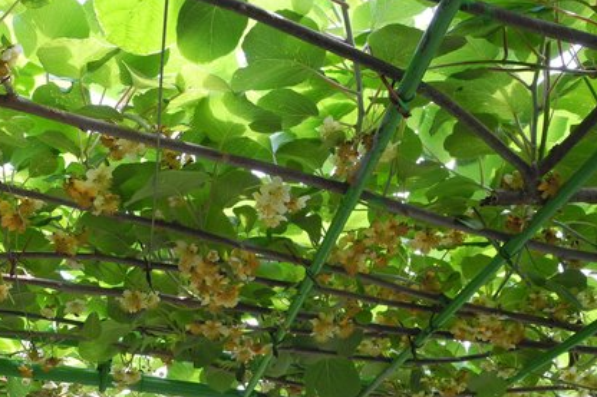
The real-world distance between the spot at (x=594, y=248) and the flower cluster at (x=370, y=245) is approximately 0.44 metres.
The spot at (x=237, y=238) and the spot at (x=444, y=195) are 0.39 metres apart.
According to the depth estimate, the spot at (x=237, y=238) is 2.27 metres from the camera.
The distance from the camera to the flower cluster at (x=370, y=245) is 2.28 metres.
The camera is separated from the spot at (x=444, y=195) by 2.17 metres.
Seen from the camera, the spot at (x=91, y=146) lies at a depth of 2.08 metres.
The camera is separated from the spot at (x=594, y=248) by 2.31 metres.
